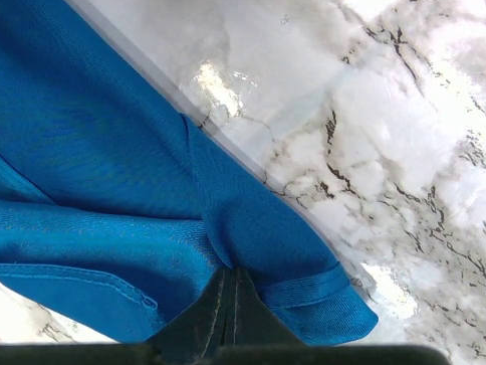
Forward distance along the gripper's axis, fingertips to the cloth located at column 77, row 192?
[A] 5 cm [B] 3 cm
[B] 3 cm
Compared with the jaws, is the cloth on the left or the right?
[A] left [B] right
[A] left
